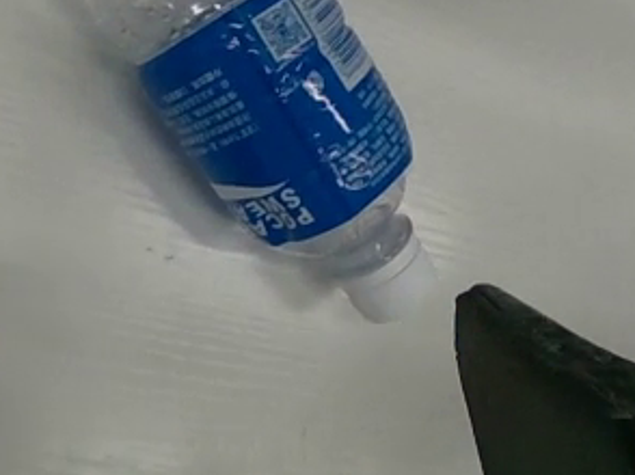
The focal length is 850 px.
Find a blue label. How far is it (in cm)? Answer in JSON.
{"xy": [271, 96], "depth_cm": 23.4}
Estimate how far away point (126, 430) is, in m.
0.280
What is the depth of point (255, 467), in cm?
29.8
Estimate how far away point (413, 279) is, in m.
0.272
